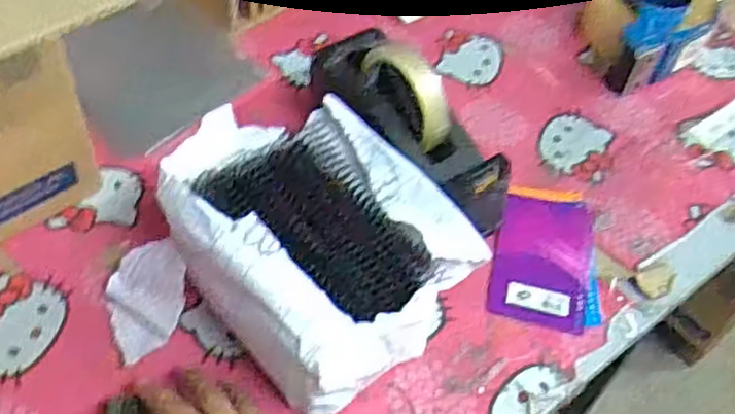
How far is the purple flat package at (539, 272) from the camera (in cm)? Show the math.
Opposite edges: (550, 201), (534, 324)
Actual size: about 10.6 cm
Apparent size = sqrt((550 - 534)^2 + (324 - 201)^2) = 124 px
Focal length: about 750 px
Depth = focal length * actual size / apparent size = 750 * 10.6 / 124 = 64.1 cm
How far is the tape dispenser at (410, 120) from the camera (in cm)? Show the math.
Opposite edges: (315, 52), (505, 207)
Actual size: about 21.2 cm
Apparent size = sqrt((505 - 315)^2 + (207 - 52)^2) = 245 px
Depth = focal length * actual size / apparent size = 750 * 21.2 / 245 = 64.9 cm
